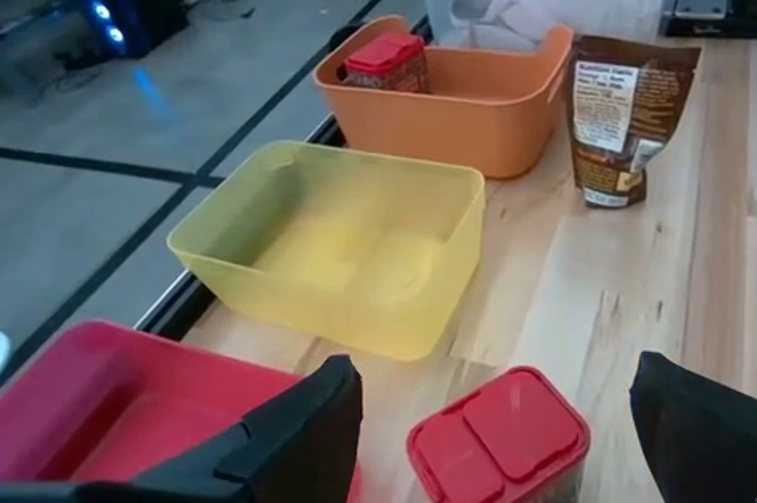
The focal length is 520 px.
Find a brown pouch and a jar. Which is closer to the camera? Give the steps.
Brown pouch: pixel (628, 77), depth ≈ 34.0 cm
Jar: pixel (498, 451), depth ≈ 20.2 cm
Compare the depths: 20.2 < 34.0
Answer: jar
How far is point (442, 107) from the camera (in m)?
0.397
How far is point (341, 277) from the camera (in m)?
0.392
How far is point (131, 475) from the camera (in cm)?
30.2
